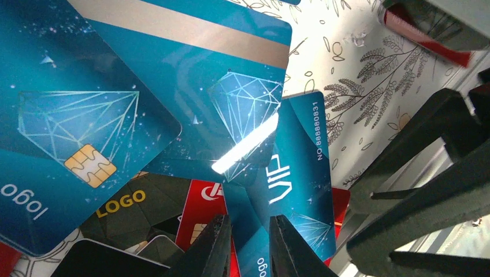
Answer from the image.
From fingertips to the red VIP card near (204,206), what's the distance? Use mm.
20 millimeters, roughly.

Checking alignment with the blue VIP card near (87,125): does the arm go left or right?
For the blue VIP card near (87,125), it's left.

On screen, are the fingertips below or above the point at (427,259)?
The fingertips appear above the point at (427,259) in the image.

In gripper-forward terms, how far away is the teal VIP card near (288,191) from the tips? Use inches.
About 0.7 inches.

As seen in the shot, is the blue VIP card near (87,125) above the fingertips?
Yes.

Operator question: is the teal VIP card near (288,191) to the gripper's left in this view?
no

